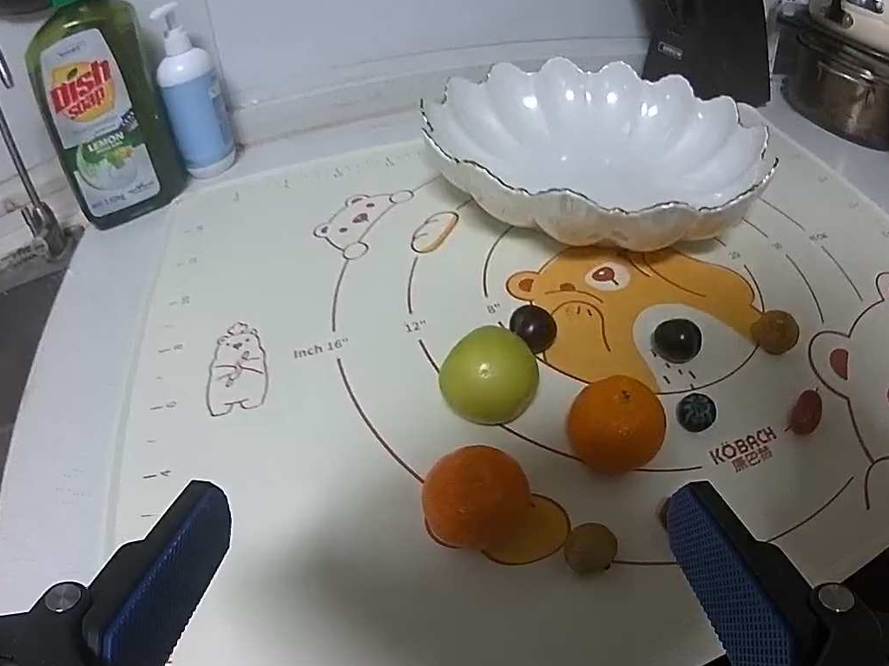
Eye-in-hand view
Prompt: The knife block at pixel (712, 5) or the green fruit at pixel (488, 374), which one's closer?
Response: Going with the green fruit.

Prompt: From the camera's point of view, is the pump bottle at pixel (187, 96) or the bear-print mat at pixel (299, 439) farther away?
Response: The farther one is the pump bottle.

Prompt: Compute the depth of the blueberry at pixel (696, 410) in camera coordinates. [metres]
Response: Maybe 0.251 m.

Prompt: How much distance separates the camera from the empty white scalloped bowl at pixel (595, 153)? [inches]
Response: The depth is 18.3 in.

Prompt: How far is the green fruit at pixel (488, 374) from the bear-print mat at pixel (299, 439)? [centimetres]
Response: It's about 10.7 cm.

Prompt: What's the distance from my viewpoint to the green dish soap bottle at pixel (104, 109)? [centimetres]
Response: 37.1 cm.

